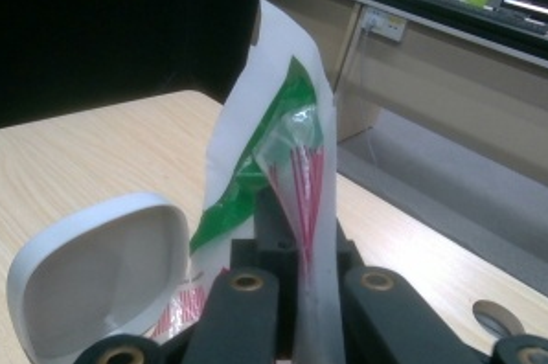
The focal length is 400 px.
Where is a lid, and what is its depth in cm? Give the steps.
Location: (96, 269)
Opposite edges: (13, 323), (187, 230)
Size in the image = sqrt((187 - 13)^2 + (323 - 230)^2) = 197 px
Actual size: about 7.6 cm
Depth = focal length * actual size / size in the image = 400 * 7.6 / 197 = 15.4 cm
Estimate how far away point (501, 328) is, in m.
0.381
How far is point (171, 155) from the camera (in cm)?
51.6
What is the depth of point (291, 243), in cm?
8.3
